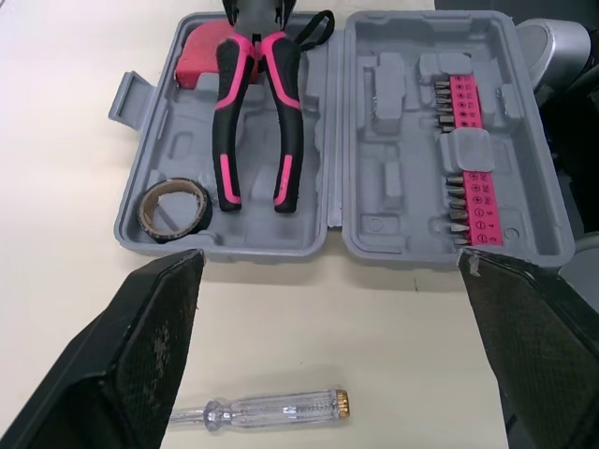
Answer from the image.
Where along the depth axis is the dark tape roll at pixel column 175, row 209, counting from the camera in millimeters?
Answer: 218mm
I'm wondering how far the dark tape roll at pixel column 175, row 209 is from pixel column 284, row 73. Measure in millimeters.
Answer: 100mm
For this image, determine the depth of pixel column 284, row 73. Measure in millimeters.
Answer: 202mm
Is pixel column 406, row 113 less than 400mm from the camera?
Answer: Yes
If you stretched a string from pixel column 201, row 42 straight to the pink tape measure at pixel column 197, row 65, how long would it be in millimeters?
Answer: 24mm
